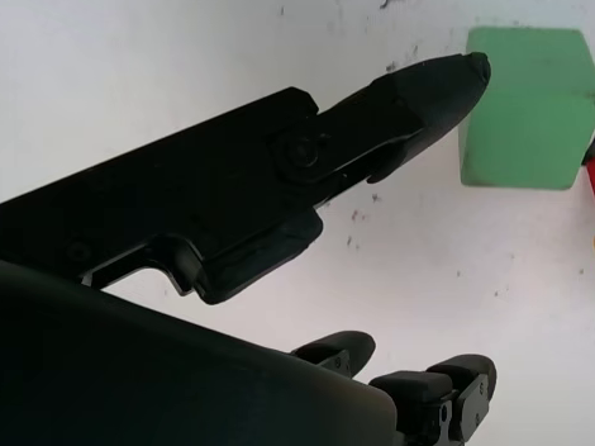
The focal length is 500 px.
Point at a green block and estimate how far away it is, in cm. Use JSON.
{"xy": [526, 136], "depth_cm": 19.6}
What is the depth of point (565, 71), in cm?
18.9
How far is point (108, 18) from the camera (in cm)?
22.6
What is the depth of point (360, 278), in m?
0.352
